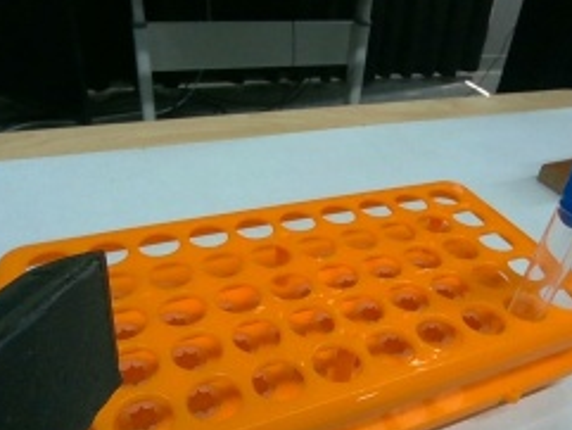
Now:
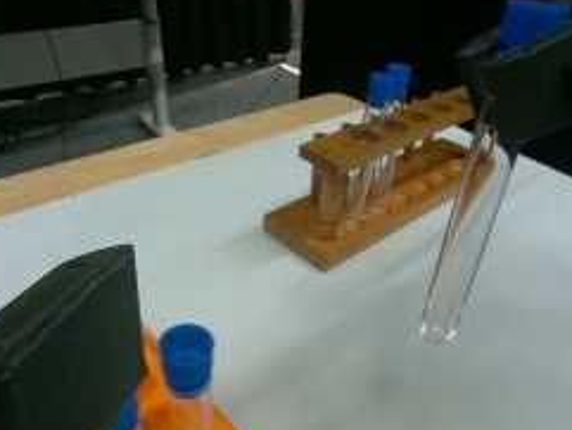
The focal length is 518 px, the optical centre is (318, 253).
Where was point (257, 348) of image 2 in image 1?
hidden
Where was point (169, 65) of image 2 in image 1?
[367, 66]
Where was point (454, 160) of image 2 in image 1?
out of view
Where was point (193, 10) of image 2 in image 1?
[395, 20]
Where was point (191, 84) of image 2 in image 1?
[378, 89]
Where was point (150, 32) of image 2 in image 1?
[360, 32]
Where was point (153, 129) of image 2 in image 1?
hidden
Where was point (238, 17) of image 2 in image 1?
[435, 31]
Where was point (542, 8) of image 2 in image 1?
moved
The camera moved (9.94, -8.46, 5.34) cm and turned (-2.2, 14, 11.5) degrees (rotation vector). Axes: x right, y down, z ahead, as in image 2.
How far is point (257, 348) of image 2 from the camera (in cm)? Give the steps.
In image 1: hidden, so can't triangulate
Depth by eye ≈ 30.7 cm
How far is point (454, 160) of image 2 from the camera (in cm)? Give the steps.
In image 1: out of view, so can't triangulate
Depth by eye ≈ 49.5 cm
